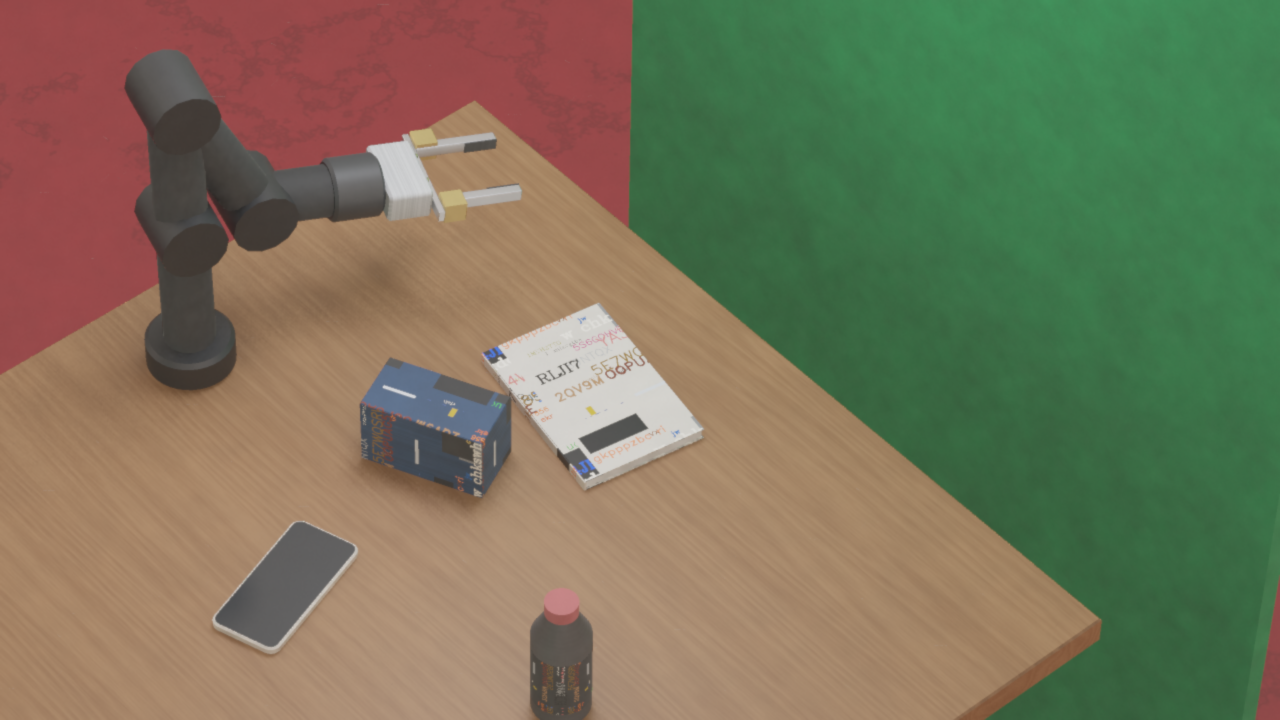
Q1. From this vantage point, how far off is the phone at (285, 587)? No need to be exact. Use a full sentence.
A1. The distance between the lens and the phone at (285, 587) is 4.3 m.

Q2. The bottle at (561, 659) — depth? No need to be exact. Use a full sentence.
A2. From the viewpoint of this photo, the bottle at (561, 659) is 4.1 m away.

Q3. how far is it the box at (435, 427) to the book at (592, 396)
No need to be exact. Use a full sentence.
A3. The segment joining the box at (435, 427) and the book at (592, 396) has a length of 0.2 m.

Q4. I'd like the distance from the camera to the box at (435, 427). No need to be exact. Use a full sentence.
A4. The box at (435, 427) lies at roughly 4.3 m from the camera.

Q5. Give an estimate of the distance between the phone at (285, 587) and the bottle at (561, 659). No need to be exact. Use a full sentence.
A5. The segment joining the phone at (285, 587) and the bottle at (561, 659) has a length of 0.3 m.

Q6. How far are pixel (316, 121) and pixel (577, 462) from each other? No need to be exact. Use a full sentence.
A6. From pixel (316, 121) to pixel (577, 462) it is 1.4 m.

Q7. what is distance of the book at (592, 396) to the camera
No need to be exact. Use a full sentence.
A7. Looking through the camera, the book at (592, 396) is about 4.5 m away.

